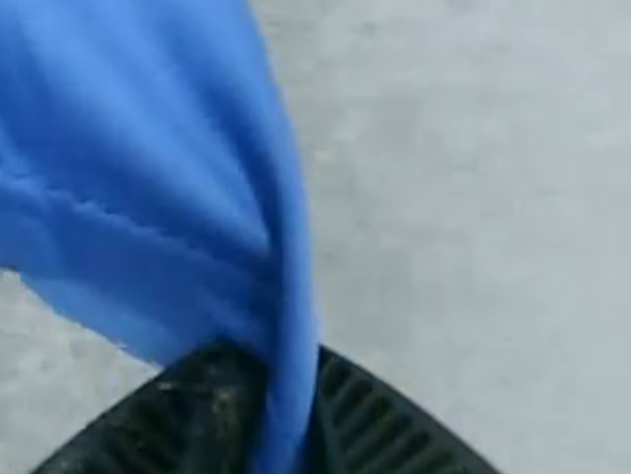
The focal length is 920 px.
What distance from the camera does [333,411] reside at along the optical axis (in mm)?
117

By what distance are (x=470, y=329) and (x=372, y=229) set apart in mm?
80

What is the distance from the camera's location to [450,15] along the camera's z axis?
0.384m

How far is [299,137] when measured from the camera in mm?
352

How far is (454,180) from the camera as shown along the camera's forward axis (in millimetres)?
403

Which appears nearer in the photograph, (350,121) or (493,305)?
(350,121)

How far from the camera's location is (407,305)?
0.400 metres

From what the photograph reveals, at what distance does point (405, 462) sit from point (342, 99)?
266 mm

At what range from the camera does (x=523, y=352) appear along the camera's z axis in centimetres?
44.9

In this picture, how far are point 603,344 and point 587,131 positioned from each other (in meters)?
0.114

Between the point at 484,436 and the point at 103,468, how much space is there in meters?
0.362

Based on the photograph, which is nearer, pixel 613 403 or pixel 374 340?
pixel 374 340

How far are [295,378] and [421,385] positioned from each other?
0.295 metres

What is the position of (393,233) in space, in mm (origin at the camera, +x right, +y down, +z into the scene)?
(33, -1, 388)

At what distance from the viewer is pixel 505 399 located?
0.447m

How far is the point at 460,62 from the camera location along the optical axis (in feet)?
1.286

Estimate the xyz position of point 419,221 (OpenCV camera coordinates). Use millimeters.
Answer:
(45, -7, 395)

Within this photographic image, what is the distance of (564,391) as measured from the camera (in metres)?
0.472

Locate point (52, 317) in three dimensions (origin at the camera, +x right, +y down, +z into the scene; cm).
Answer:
(-8.7, 2.7, 31.0)

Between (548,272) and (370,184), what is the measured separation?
4.82 inches

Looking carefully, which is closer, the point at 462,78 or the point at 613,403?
the point at 462,78
